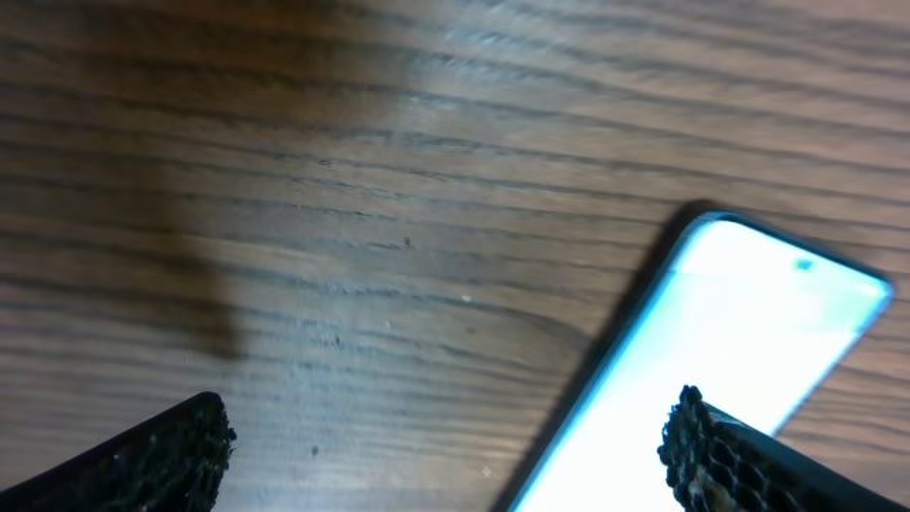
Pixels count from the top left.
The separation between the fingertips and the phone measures 8.5cm.
